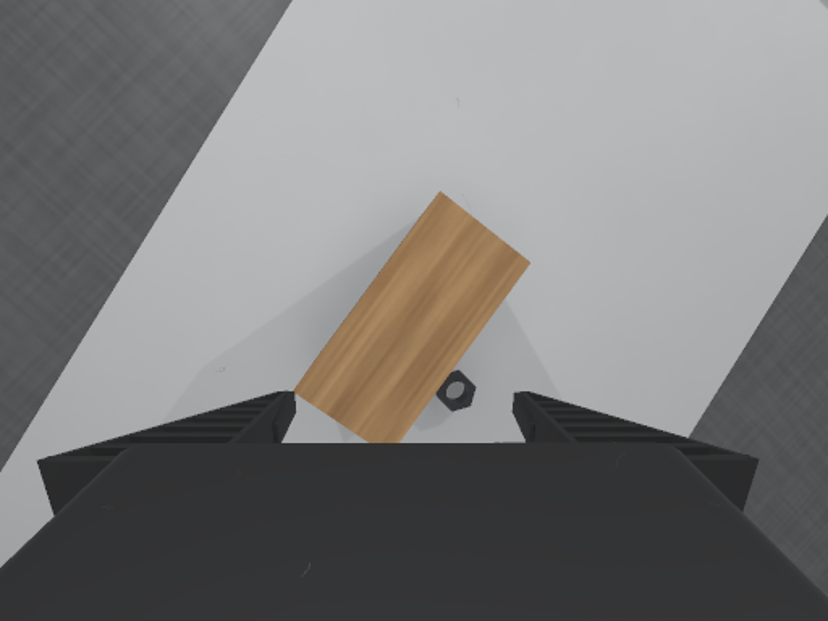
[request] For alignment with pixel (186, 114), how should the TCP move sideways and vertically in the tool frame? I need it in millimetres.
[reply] 114 to the left, 101 up
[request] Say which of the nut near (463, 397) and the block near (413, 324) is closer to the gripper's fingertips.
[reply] block
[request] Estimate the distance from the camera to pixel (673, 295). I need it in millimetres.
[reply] 249
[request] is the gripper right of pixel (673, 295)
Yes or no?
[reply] No.
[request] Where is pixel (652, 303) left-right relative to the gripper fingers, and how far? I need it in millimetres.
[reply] 149 to the right
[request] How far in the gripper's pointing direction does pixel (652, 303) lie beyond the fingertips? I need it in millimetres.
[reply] 117
